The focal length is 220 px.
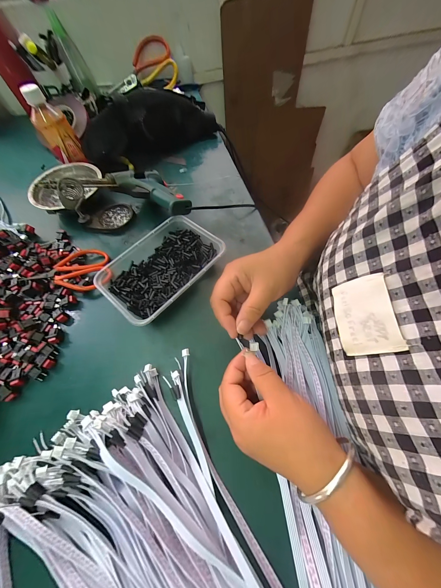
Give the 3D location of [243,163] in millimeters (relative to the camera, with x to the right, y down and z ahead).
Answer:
(88, -493, 822)

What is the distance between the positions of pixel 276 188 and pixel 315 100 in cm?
32.3

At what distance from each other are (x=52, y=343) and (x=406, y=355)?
37.2 cm

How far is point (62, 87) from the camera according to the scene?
0.52 meters

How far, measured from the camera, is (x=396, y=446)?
134 millimetres

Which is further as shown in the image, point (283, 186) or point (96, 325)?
point (283, 186)

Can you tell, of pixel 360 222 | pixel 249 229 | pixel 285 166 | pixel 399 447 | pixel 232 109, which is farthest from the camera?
pixel 285 166

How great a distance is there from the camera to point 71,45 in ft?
1.67

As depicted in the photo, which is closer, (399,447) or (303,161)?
(399,447)

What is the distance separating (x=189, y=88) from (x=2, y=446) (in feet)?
2.61

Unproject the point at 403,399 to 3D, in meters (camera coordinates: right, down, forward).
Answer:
(0.113, 0.065, 0.134)

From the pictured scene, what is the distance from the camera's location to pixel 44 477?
8.02 inches

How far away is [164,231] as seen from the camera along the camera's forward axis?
34.4cm

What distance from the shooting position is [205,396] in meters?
0.25

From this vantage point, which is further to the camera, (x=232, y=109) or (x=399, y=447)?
(x=232, y=109)

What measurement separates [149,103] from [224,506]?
0.61 m

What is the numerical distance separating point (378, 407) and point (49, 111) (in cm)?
64.6

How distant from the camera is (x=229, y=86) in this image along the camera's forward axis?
64.5cm

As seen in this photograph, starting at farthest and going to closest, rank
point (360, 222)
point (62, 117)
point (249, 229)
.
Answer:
point (62, 117) > point (249, 229) > point (360, 222)

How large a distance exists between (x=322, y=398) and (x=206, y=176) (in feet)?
1.41

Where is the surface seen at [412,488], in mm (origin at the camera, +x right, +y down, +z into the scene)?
(113, 114, 128)

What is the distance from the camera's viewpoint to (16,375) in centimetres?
26.5

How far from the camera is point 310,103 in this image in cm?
68.2
